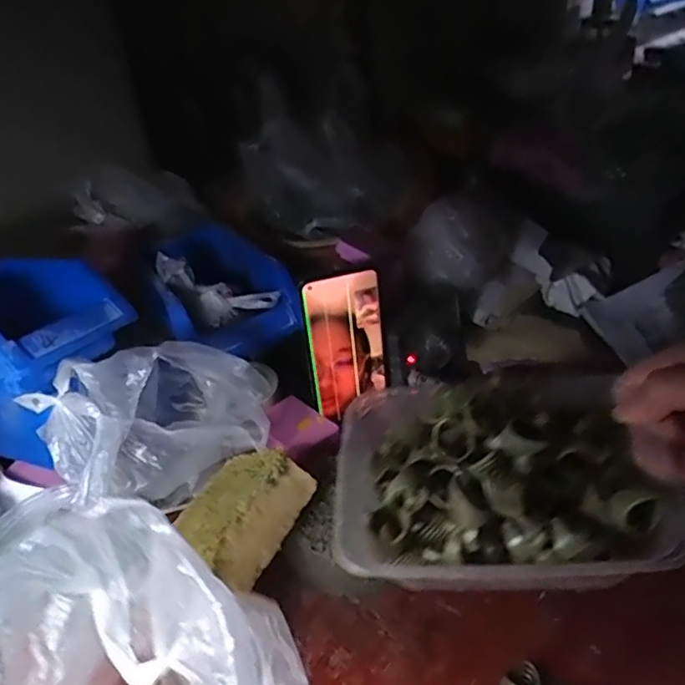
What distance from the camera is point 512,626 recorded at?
40.8 centimetres

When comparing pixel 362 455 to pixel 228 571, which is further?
pixel 228 571

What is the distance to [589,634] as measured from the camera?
0.411 metres

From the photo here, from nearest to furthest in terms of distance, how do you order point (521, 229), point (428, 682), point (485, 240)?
point (428, 682) → point (485, 240) → point (521, 229)

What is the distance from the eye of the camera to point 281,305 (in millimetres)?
607

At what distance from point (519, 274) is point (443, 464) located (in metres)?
0.431

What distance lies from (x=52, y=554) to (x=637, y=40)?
4.526 feet

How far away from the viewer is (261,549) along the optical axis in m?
0.417

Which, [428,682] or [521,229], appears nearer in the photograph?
[428,682]

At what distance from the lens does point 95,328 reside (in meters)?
0.497

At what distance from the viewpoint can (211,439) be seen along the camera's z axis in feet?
1.589

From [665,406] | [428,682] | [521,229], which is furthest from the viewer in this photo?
[521,229]

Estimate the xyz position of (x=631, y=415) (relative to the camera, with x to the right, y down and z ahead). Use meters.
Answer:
(0.154, 0.039, 0.324)

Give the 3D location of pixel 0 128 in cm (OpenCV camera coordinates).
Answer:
(-67.3, -42.2, 119.6)

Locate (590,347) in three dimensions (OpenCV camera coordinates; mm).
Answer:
(270, 6, 662)

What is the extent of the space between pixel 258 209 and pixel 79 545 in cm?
51.1

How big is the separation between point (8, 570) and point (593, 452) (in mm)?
283

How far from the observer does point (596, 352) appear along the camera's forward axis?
0.656 m

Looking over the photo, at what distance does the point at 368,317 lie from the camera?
557 millimetres

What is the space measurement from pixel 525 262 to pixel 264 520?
1.440ft

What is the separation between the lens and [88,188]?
68.6 cm

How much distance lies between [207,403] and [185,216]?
11.16 inches

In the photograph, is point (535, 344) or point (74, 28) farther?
point (74, 28)
